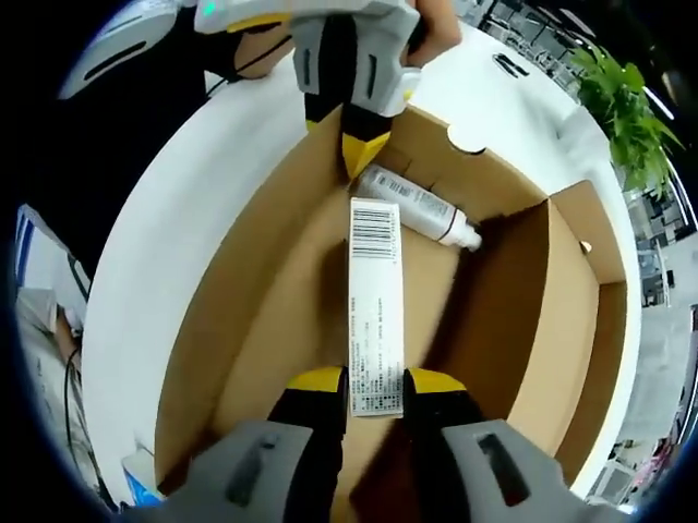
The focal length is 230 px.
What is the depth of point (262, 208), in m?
0.098
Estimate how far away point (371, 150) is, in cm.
13.8
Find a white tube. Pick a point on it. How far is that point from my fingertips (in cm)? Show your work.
Where the fingertips would meet: pixel (385, 359), depth ≈ 12.8 cm
White tube: pixel (420, 207), depth ≈ 16.8 cm
Forward = object depth − fingertip depth = 16.8 − 12.8 = 4.0 cm
Right of the fingertips ≈ 3.0 cm
Down from the fingertips ≈ -10.0 cm
Distance = √(forward² + right² + down²) = √(4.0² + 3.0² + (-10.0)²) = 11.2 cm
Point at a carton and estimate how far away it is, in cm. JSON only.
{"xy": [374, 304], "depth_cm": 11.0}
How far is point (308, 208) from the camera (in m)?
0.156
